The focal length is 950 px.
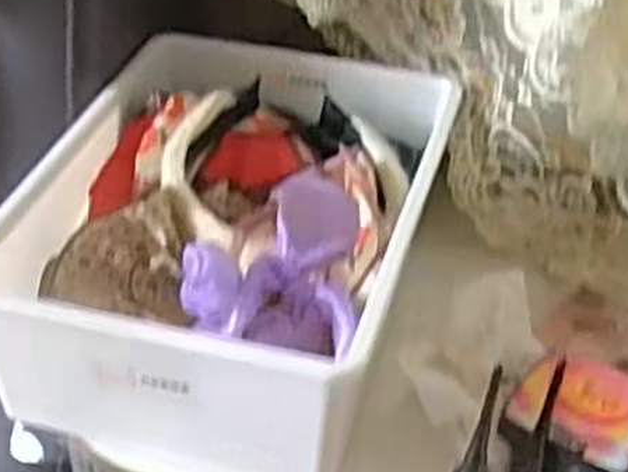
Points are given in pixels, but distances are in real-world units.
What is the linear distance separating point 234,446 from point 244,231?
0.11m

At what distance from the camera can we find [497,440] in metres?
0.49

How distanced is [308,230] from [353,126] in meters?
0.13

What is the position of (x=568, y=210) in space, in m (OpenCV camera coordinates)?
(0.158, -0.014, 0.614)

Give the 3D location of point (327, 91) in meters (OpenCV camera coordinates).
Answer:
(0.008, -0.093, 0.636)

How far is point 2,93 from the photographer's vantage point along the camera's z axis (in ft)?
1.92

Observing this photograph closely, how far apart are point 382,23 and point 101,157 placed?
0.20 meters

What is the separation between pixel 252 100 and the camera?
2.011ft

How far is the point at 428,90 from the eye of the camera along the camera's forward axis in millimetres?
616

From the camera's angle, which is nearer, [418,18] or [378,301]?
[378,301]

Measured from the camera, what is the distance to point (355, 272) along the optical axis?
0.48 metres

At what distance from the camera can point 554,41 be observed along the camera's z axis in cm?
56.9

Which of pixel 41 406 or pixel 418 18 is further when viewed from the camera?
pixel 418 18

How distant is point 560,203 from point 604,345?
9.7 centimetres

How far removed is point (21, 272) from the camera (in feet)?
1.61

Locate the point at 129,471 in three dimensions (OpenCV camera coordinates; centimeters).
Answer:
(-9.8, 12.5, 48.8)

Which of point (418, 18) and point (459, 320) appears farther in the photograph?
point (418, 18)

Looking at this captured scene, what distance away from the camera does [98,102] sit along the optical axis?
579 mm

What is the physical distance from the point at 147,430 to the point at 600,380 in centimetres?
23.6

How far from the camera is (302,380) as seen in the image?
42.8 cm

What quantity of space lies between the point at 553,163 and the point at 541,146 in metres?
0.01

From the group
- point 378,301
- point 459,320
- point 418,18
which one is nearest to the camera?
point 378,301

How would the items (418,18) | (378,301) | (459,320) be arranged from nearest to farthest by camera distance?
(378,301)
(459,320)
(418,18)
